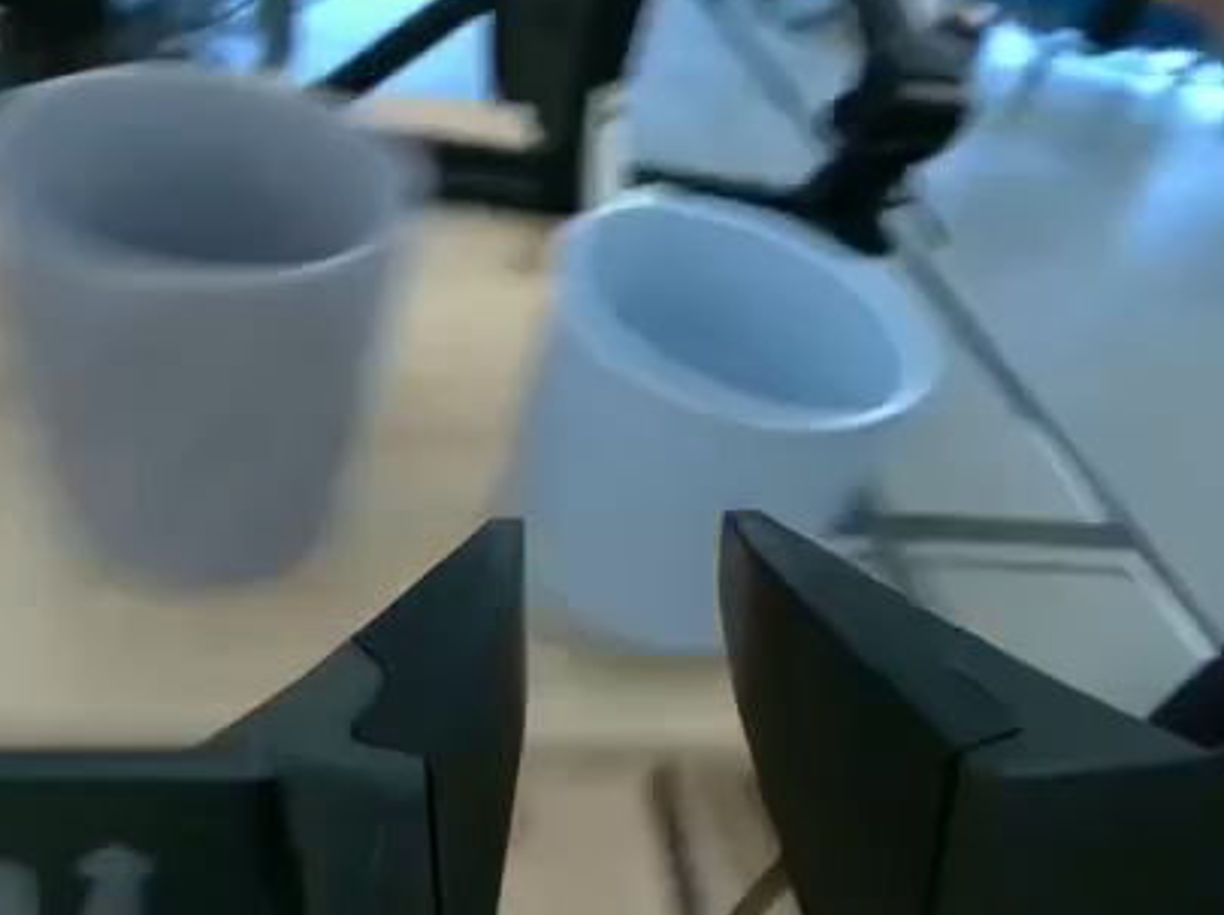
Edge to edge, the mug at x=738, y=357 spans 8 centimetres.
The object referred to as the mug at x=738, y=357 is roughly 11 centimetres long.
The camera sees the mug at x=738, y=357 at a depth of 26 centimetres.
